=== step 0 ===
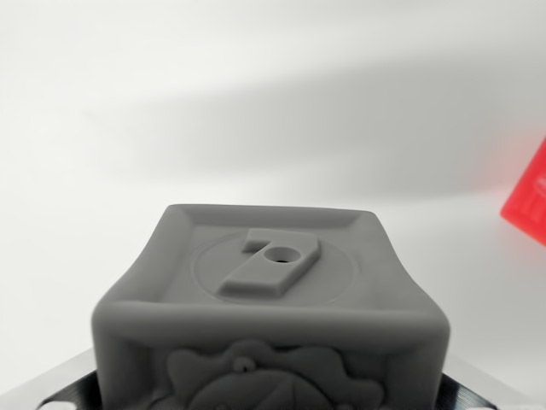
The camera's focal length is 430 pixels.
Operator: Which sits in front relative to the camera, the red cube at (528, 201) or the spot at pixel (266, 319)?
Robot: spot at pixel (266, 319)
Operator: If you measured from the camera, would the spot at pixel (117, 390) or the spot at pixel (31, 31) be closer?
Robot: spot at pixel (117, 390)
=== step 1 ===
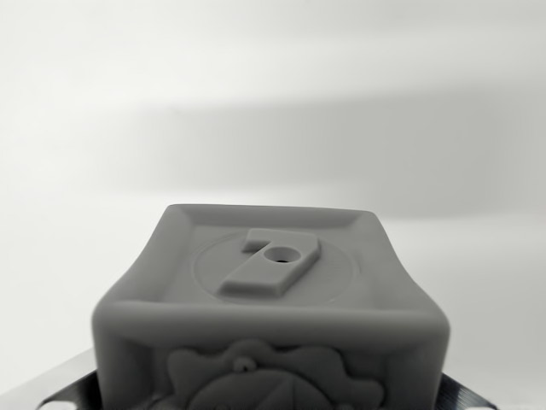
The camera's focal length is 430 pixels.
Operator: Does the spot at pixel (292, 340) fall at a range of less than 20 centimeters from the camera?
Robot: Yes.
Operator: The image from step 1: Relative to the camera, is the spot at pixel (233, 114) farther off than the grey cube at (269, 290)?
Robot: Yes.
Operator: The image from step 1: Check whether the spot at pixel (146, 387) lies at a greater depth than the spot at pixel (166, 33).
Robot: No.
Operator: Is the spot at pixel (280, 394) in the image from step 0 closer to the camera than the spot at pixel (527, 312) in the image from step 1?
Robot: Yes.
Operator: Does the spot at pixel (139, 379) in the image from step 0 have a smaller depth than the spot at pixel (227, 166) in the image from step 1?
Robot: Yes.
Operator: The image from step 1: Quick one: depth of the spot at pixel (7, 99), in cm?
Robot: 22.3
